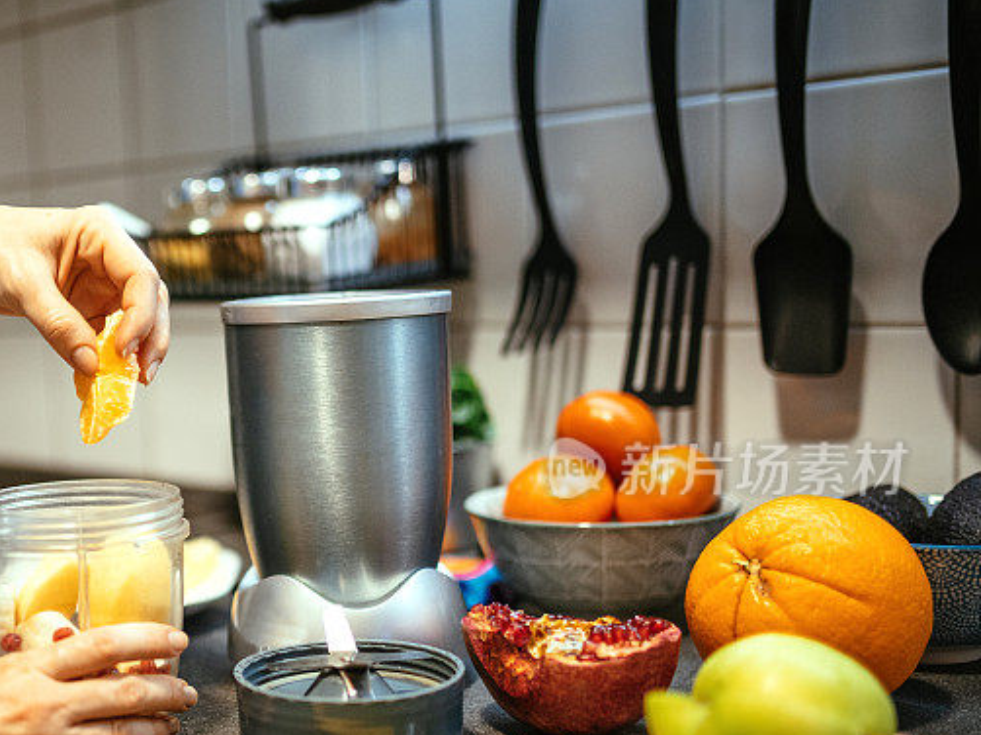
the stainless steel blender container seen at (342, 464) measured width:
0.108 m.
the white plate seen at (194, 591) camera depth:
1.215 m.
